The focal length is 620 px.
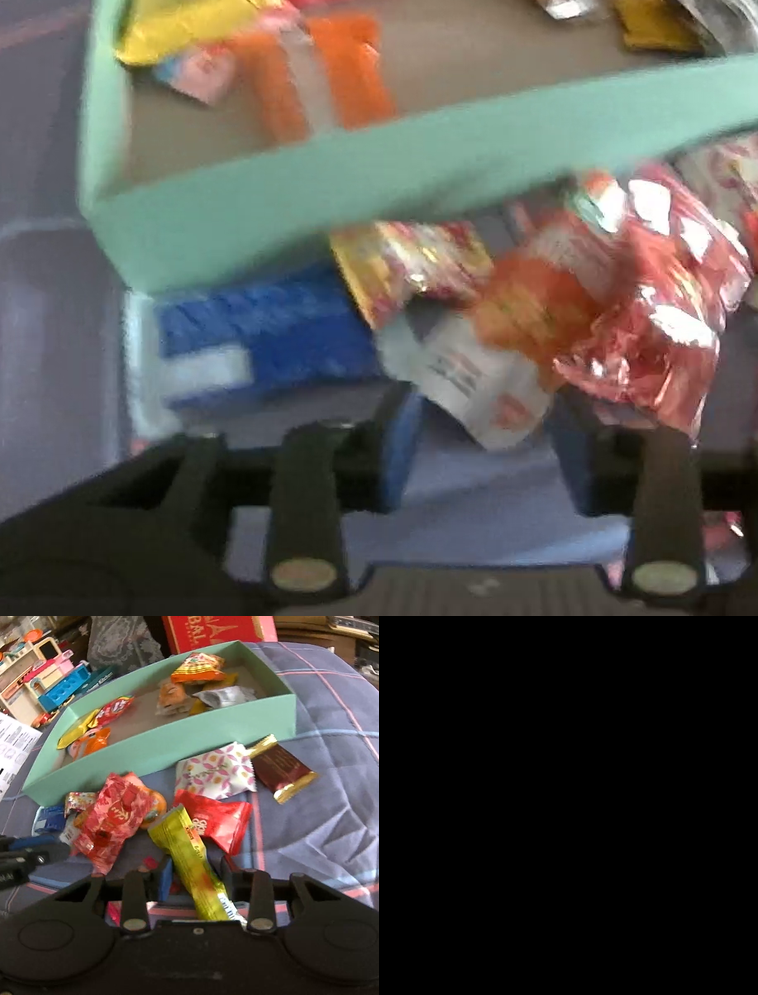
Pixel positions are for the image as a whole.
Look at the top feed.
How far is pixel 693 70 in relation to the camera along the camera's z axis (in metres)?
0.201

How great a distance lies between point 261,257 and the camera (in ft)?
0.714

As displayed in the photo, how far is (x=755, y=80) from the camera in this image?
0.219m

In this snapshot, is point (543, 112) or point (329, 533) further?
point (543, 112)

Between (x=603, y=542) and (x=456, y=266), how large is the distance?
0.349ft

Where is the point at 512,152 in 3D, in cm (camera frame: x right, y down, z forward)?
(4.8, -5.6, 21.3)

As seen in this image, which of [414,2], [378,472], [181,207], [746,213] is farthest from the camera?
[414,2]

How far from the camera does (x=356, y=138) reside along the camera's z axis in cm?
18.4

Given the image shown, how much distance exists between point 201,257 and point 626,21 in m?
0.250

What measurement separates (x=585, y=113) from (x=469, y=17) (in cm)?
12.8

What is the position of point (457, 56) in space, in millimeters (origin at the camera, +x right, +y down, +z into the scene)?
(36, -123, 282)

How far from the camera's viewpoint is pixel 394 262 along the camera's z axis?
203 millimetres

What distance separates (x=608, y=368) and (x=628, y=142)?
0.108 metres

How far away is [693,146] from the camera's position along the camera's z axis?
0.245m

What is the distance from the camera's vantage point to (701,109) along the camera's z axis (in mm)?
225

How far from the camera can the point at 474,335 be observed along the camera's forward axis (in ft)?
0.635

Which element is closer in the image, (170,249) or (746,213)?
(170,249)
